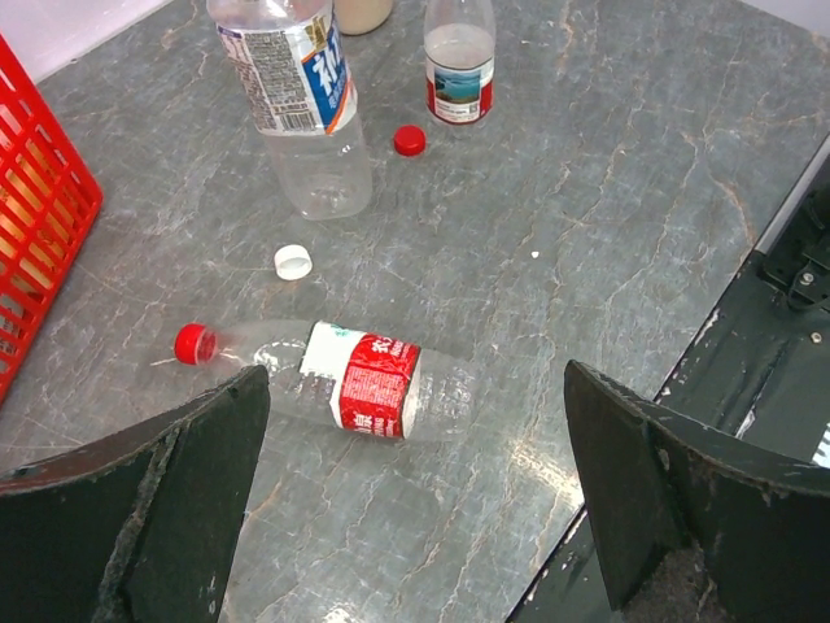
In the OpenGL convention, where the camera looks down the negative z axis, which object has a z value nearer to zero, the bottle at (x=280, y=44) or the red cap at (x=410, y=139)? the bottle
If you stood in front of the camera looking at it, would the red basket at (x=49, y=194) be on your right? yes
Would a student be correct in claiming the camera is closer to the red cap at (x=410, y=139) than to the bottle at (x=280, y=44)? no
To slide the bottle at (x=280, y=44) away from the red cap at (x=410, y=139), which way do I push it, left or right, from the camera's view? left
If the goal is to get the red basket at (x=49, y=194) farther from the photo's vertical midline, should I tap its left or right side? right
